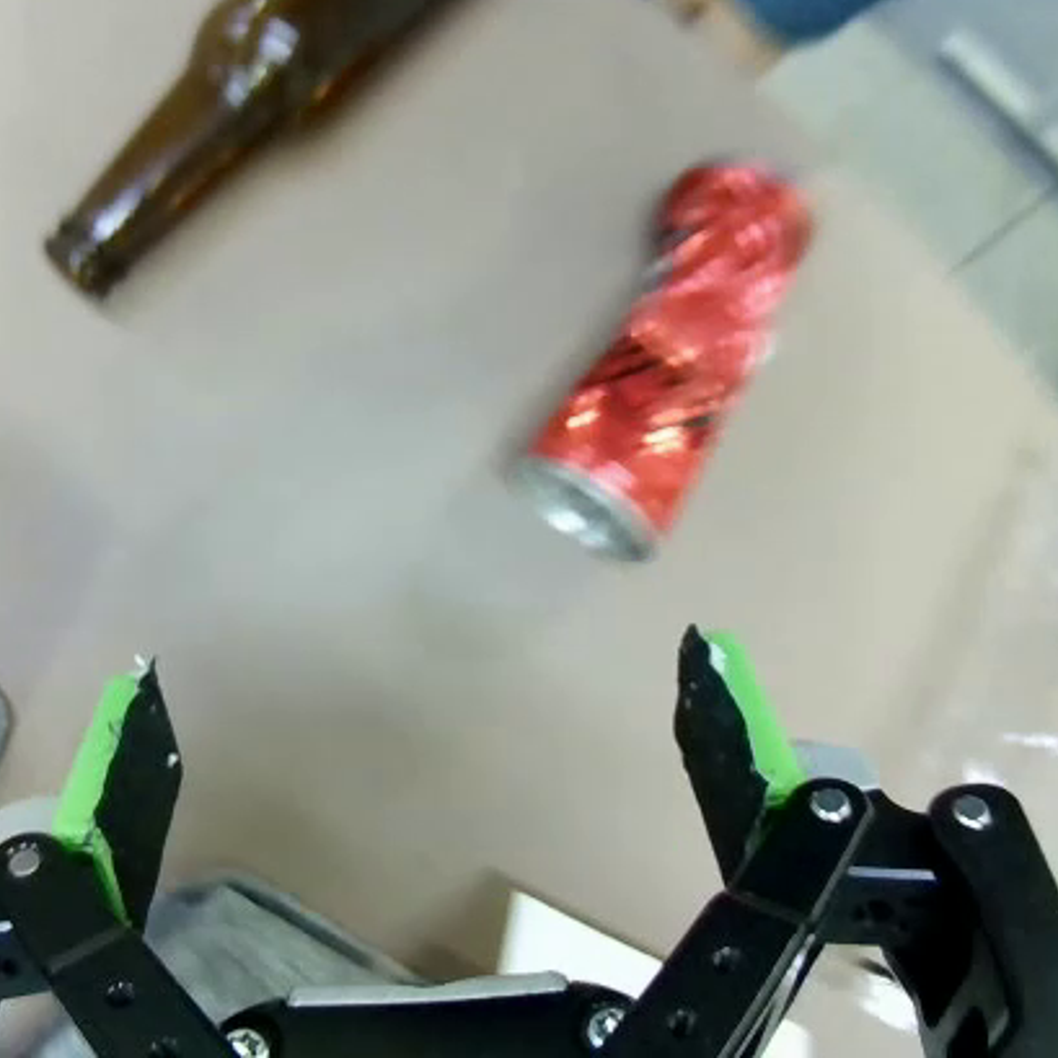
width of the red can?
A) 24 cm
B) 8 cm
C) 4 cm
D) 14 cm
C
Report the depth value at the red can.
A) 16 cm
B) 27 cm
C) 6 cm
D) 10 cm
B
